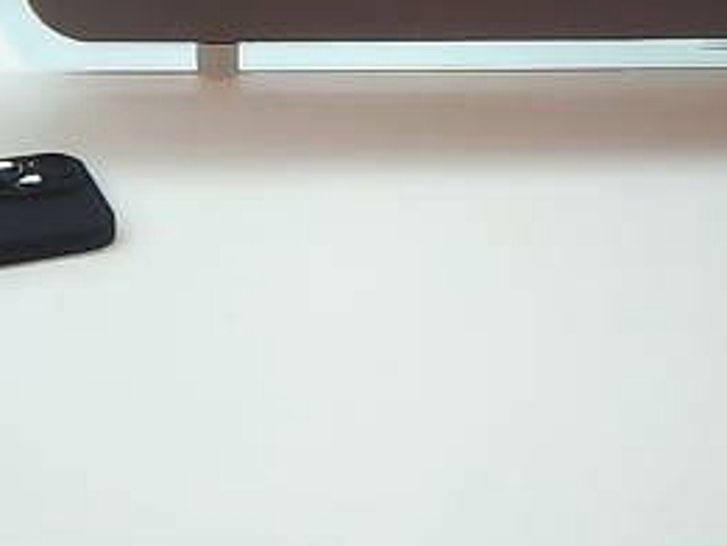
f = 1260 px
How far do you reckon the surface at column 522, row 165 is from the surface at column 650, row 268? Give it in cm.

roughly 11 cm

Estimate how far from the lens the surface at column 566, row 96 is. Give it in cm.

roughly 70 cm

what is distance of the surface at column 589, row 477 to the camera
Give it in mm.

roughly 398 mm

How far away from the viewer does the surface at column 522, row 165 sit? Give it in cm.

roughly 61 cm

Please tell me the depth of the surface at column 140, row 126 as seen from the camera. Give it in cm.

roughly 63 cm

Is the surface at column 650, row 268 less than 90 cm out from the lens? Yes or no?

yes

